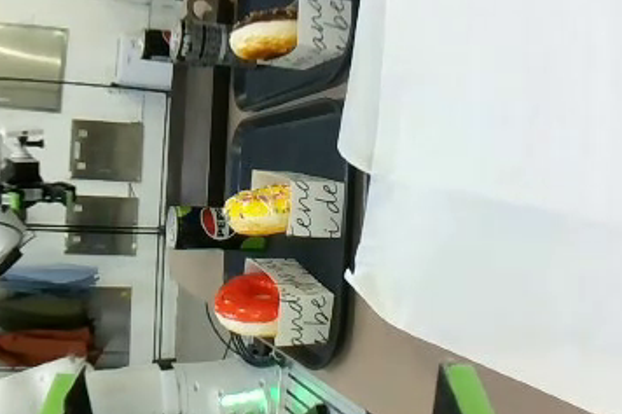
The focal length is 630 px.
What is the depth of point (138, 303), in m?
3.91
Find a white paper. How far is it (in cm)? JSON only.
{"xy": [535, 88], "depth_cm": 32.9}
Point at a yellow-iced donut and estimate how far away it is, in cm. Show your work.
Position in the image: (255, 212)
Endpoints: (255, 189), (262, 234)
Apparent span = √((262 − 255)² + (234 − 189)²) = 46 px
Real span ≈ 4.1 cm
Distance = focal length × real span ÷ apparent span = 630 × 4.1 ÷ 46 = 56.2 cm
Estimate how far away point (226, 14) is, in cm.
89.8
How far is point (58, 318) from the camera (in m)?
3.77
